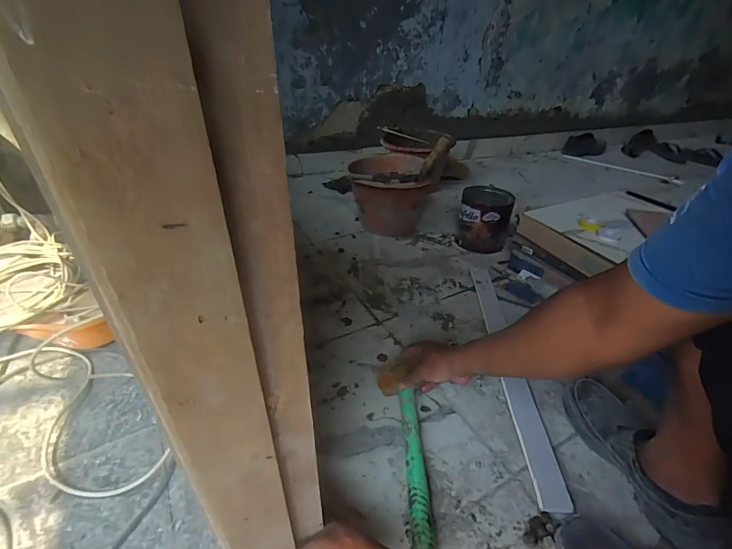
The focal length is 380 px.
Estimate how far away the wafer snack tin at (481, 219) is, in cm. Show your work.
Edge pixels: (491, 185), (476, 252)
Actual size ≈ 20.4 cm
Size in the image = √((491 - 476)² + (252 - 185)²) = 69 px
Distance = focal length × actual size / size in the image = 380 × 20.4 / 69 = 112.3 cm
